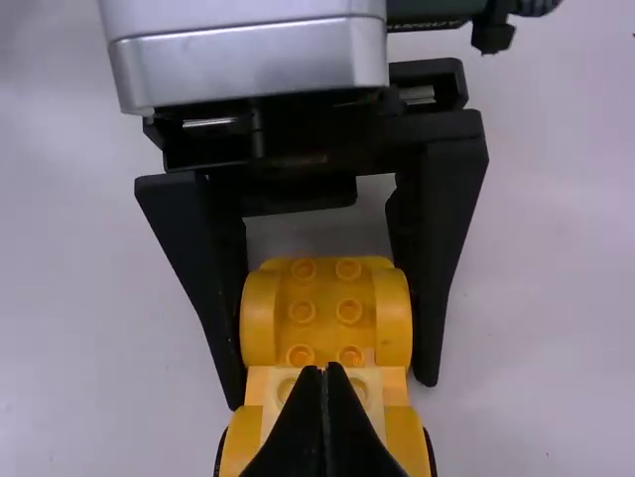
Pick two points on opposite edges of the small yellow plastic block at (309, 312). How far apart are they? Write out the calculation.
True span ≈ 5.3 cm
Opposite edges: (241, 312), (410, 312)
Span in pixels = 410 − 241 = 169 px
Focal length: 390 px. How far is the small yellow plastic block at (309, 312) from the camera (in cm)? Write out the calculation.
Depth = focal length × true span ÷ span in pixels = 390 × 5.3 ÷ 169 = 12.2 cm
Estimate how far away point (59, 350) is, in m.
0.151
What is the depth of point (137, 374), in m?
0.145
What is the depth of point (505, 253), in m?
0.167
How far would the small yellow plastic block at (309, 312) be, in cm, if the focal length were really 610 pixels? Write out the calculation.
Depth = focal length × true span ÷ span in pixels = 610 × 5.3 ÷ 169 = 19.1 cm
